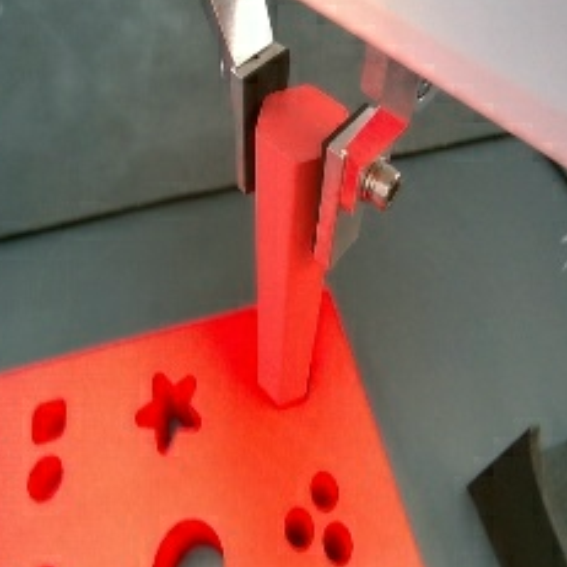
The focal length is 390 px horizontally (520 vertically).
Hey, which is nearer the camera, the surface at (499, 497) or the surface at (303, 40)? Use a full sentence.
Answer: From the camera's viewpoint, the closer of the surface at (499, 497) and the surface at (303, 40) is the surface at (499, 497).
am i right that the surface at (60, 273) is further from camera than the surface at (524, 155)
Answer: No.
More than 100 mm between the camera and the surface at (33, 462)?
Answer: Yes.
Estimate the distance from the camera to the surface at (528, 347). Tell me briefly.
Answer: The depth at the surface at (528, 347) is 313 mm.
